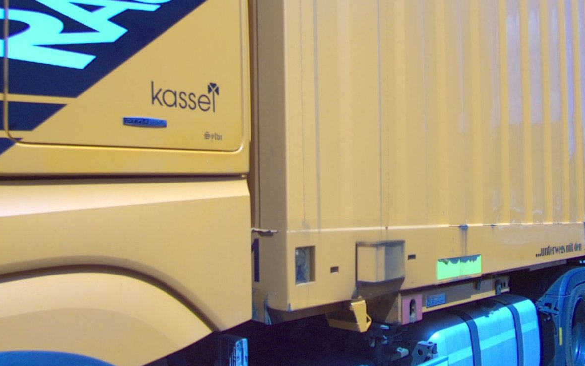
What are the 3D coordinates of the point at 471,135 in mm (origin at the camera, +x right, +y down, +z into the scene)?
(967, -248, 2812)

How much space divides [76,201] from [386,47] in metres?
1.14

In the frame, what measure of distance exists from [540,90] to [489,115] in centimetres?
88

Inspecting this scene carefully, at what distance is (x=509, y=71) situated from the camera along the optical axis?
3.19m

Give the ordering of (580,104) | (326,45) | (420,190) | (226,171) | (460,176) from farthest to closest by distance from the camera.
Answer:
(580,104)
(460,176)
(420,190)
(326,45)
(226,171)

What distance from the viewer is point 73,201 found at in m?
1.46

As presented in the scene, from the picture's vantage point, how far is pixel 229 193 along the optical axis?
5.10 feet

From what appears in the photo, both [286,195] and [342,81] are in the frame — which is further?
[286,195]

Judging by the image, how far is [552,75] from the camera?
384 cm

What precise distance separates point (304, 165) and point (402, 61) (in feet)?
1.83

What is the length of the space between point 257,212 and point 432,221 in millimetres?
909

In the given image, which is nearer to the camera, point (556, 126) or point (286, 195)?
point (286, 195)

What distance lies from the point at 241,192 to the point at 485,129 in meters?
1.78

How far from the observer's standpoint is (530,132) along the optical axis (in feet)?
11.3

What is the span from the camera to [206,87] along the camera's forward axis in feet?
6.17

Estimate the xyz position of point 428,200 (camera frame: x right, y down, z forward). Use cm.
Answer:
(64, 8, 241)

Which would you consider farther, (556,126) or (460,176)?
(556,126)

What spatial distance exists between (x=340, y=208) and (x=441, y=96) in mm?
850

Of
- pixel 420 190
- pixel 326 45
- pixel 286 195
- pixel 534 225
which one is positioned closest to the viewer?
pixel 326 45

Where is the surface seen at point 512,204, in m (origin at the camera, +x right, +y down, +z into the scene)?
(1.32, 0.13, 3.13)

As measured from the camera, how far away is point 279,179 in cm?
172

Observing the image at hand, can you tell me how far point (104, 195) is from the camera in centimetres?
152

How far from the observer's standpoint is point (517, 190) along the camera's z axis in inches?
125
